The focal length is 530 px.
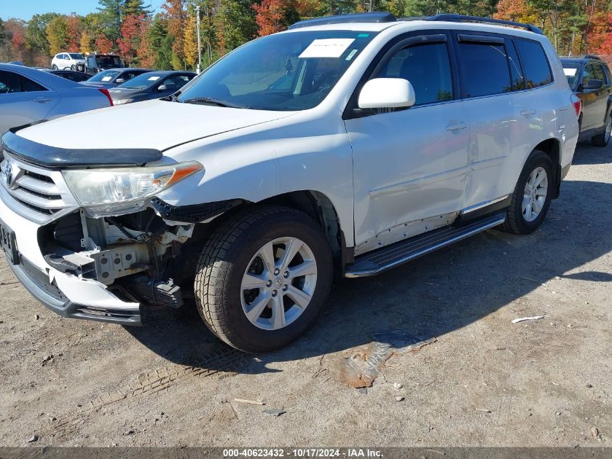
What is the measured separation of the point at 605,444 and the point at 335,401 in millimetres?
1303

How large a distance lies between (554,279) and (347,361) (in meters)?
2.23

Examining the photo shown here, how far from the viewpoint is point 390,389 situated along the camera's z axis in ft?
9.56

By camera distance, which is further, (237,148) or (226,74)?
(226,74)

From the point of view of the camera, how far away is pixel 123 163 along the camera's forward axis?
259 cm

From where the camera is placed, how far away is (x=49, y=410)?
108 inches

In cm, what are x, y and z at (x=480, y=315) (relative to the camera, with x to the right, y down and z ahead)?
(125, 61, 376)

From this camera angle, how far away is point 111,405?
9.10 ft

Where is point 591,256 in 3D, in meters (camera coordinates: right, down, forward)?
(2.69, 0.26, 4.96)

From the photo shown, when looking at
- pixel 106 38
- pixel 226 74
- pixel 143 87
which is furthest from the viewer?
pixel 106 38

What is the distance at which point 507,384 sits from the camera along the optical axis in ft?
9.72

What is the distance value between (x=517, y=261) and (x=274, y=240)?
2771mm

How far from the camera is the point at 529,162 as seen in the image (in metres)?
4.98

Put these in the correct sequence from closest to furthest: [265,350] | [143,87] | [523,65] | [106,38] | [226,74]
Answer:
[265,350]
[226,74]
[523,65]
[143,87]
[106,38]

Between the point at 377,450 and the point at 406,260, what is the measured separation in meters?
1.51

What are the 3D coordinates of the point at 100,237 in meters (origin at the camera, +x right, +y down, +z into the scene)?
(-1.08, 0.04, 2.75)

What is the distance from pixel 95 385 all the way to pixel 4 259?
238cm

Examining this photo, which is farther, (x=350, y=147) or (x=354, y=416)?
(x=350, y=147)

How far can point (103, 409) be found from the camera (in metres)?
2.74

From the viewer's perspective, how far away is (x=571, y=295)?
4124mm

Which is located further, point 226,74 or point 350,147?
point 226,74

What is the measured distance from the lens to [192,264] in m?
3.01

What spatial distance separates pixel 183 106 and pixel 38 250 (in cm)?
138
